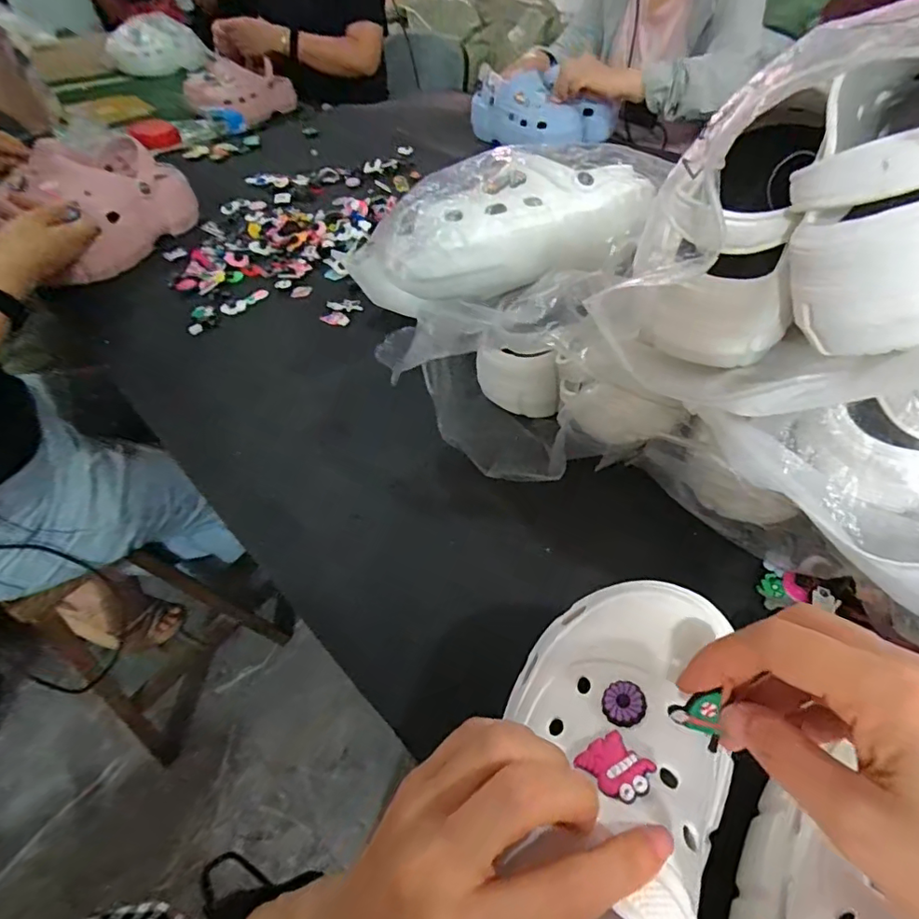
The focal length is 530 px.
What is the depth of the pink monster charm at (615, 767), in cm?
22.1
